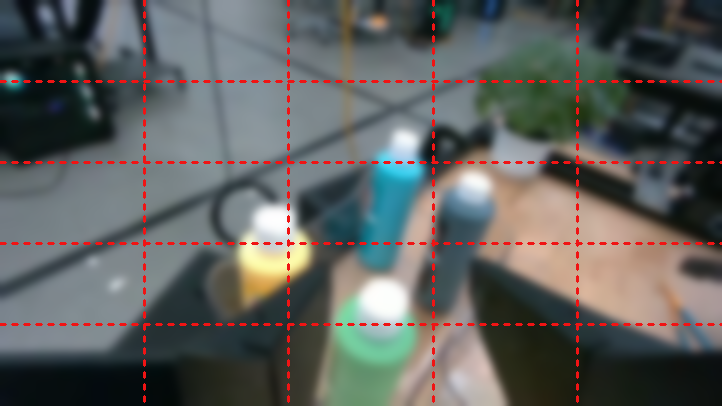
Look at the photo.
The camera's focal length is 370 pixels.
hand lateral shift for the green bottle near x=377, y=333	Left: 0.3 centimetres
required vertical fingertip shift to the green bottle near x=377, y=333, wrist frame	Down: 7.6 centimetres
